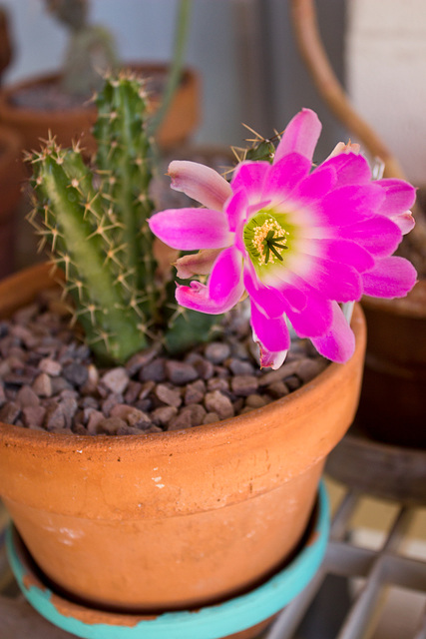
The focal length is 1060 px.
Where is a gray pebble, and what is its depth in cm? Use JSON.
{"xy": [129, 414], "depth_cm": 39.3}
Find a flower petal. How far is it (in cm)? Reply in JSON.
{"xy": [192, 229], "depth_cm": 33.7}
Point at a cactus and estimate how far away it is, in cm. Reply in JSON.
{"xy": [112, 232], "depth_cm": 44.8}
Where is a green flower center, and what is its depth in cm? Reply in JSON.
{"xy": [265, 240], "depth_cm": 35.0}
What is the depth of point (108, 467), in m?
0.364
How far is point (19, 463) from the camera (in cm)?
37.5
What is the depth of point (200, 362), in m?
0.427
